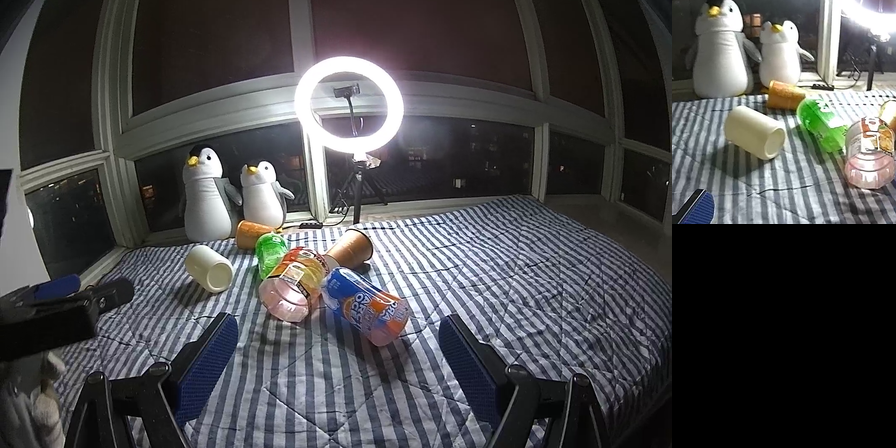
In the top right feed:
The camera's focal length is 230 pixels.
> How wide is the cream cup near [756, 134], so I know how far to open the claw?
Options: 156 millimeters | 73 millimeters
73 millimeters
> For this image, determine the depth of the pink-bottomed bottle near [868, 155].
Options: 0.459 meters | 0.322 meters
0.322 meters
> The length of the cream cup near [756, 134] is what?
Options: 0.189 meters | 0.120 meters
0.120 meters
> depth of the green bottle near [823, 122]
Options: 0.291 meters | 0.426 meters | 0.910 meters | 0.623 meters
0.426 meters
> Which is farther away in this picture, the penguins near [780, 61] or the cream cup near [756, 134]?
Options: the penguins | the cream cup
the penguins
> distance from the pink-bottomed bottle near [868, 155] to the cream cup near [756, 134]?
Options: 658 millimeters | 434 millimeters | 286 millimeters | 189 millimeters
189 millimeters
